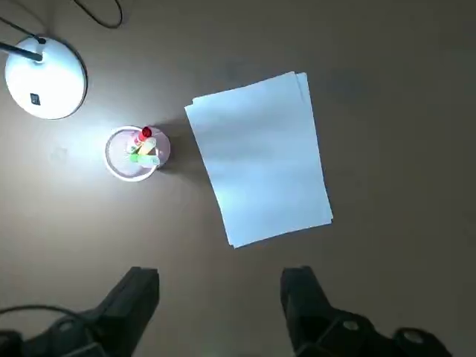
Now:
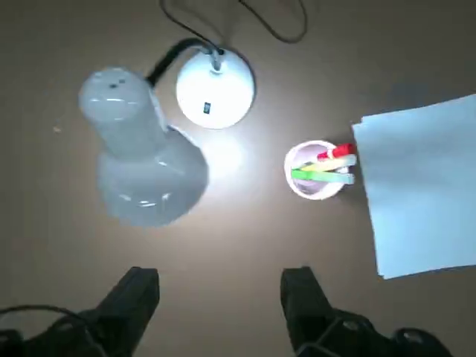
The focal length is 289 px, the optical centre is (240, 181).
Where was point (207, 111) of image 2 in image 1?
[37, 102]
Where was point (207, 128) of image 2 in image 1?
[44, 118]
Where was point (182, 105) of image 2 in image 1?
[14, 96]
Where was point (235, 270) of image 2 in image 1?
[97, 252]
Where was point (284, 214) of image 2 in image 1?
[134, 196]
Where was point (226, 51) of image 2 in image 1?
[47, 40]
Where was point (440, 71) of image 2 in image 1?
[259, 49]
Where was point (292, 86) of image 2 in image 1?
[122, 72]
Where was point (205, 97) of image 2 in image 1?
[31, 88]
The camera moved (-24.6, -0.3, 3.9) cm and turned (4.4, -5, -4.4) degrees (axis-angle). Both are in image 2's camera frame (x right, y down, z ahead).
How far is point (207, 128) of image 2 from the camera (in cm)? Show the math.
In image 1: (44, 118)
Lens distortion: small
Corrected for the turn = (44, 118) rotated by (-4.4, 5, 4.4) degrees = (85, 131)
Disparity in x = 85 - 207 = -122 px
Pixels from centre = 85 - 240 = -155 px
Depth = (focal length * move right - pixels from centre * move ahead) / disparity = (289 * (-24.6) - (-155) * 3.9) / (-122) = (-7109.4 - (-604.5)) / (-122) = -6504.9 / (-122) = 53.3 cm
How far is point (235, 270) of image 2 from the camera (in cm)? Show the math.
In image 1: (97, 252)
Lens distortion: small
Corrected for the turn = (97, 252) rotated by (-4.4, 5, 4.4) degrees = (119, 263)
Disparity in x = 119 - 235 = -116 px
Pixels from centre = 119 - 240 = -121 px
Depth = (focal length * move right - pixels from centre * move ahead) / disparity = (289 * (-24.6) - (-121) * 3.9) / (-116) = (-7109.4 - (-471.9)) / (-116) = -6637.5 / (-116) = 57.2 cm
